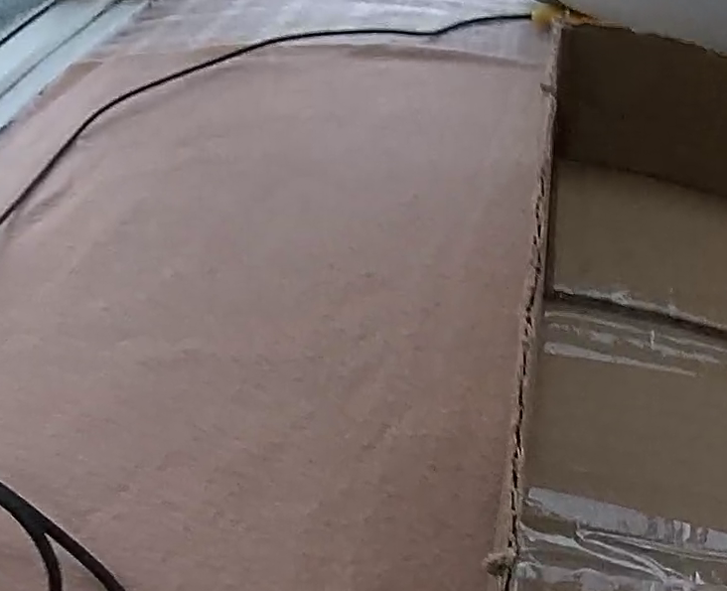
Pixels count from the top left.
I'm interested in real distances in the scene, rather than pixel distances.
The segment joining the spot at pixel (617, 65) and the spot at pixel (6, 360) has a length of 24.6 cm.
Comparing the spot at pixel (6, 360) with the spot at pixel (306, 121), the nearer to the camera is the spot at pixel (6, 360).
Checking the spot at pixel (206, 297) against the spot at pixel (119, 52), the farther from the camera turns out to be the spot at pixel (119, 52).
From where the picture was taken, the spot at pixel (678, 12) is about 29.6 cm away.
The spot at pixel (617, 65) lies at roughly 20.4 cm from the camera.
